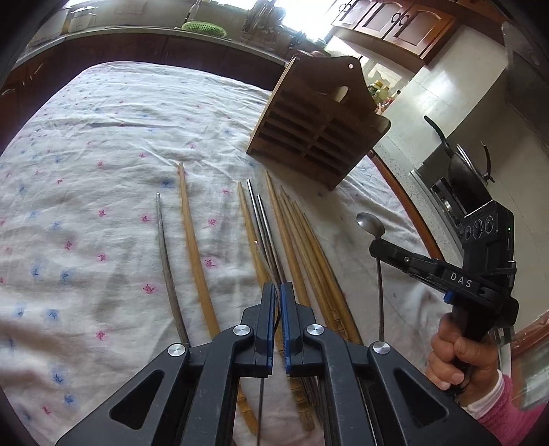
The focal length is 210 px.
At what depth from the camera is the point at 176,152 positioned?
0.213 m

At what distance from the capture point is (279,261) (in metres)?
0.198

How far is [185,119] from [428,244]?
0.581 m

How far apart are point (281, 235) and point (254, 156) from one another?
129 millimetres

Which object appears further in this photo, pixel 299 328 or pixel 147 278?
pixel 147 278

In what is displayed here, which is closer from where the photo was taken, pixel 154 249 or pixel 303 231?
pixel 154 249

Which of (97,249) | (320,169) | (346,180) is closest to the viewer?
(97,249)

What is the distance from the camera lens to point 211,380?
5.1cm

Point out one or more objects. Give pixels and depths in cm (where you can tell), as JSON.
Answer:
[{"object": "wooden utensil rack", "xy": [319, 127], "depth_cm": 24.8}, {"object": "wok", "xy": [463, 178]}, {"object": "white floral cloth", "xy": [86, 206]}, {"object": "spoon", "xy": [371, 225]}]

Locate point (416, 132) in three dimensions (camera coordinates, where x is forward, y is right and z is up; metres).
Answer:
(0.743, 0.643, 0.471)

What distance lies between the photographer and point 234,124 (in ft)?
1.016

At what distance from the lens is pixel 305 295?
0.190 metres

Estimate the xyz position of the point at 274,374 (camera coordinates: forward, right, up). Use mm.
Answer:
(136, -3, -106)

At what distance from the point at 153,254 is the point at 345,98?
0.266 m

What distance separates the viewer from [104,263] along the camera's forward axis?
0.117 metres

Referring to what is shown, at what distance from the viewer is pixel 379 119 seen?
25.3 cm

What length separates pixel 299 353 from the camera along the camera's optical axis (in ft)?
0.235

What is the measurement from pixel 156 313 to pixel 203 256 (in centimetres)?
6.2
